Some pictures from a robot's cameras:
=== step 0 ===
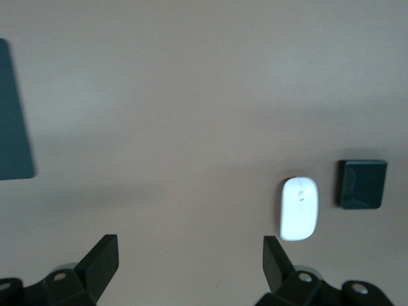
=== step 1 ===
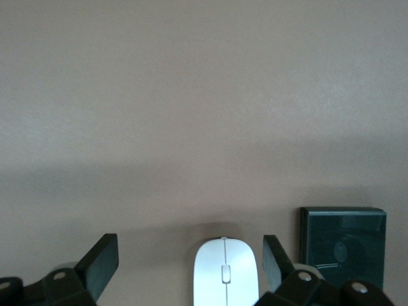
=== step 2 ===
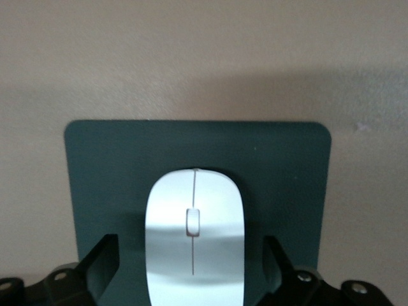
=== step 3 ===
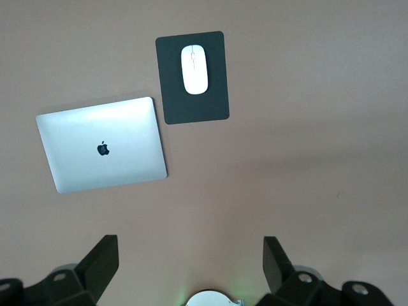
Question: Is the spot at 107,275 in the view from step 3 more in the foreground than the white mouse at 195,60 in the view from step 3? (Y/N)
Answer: Y.

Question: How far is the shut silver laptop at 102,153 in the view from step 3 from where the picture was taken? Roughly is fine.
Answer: Roughly 64 cm from the viewpoint.

